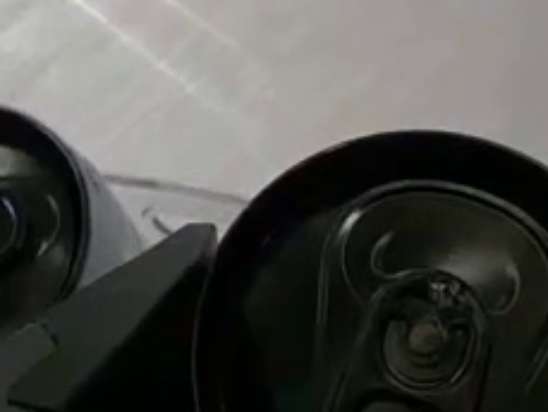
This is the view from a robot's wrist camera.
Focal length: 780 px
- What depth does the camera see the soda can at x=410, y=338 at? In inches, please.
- around 3.6 in
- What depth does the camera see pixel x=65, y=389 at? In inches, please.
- around 2.6 in
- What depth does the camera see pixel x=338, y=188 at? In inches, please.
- around 4.1 in
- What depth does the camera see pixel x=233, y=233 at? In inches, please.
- around 4.0 in
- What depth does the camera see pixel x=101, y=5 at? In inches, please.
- around 14.2 in
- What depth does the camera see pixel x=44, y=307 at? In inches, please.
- around 4.4 in
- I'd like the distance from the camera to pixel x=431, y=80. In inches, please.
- around 12.4 in
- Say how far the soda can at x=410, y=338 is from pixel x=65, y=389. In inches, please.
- around 1.7 in
